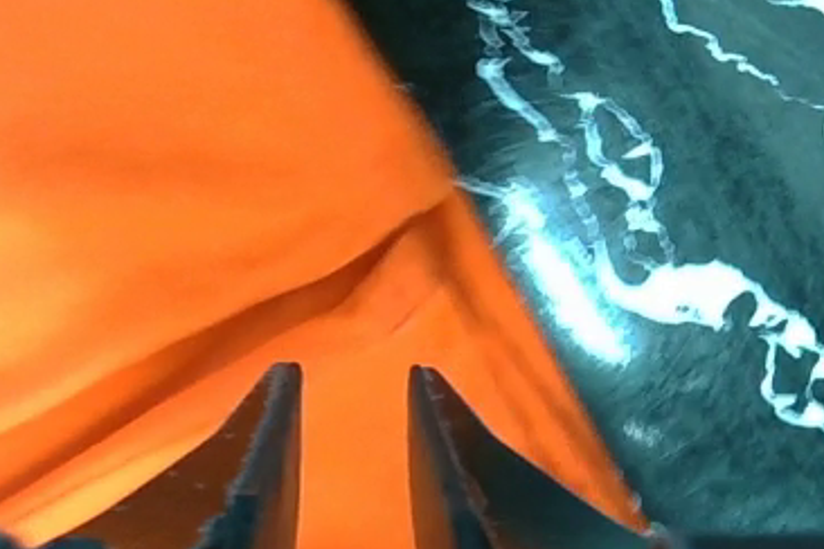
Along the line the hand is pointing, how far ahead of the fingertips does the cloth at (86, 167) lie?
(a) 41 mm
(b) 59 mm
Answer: b
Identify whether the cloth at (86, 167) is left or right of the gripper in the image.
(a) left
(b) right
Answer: a
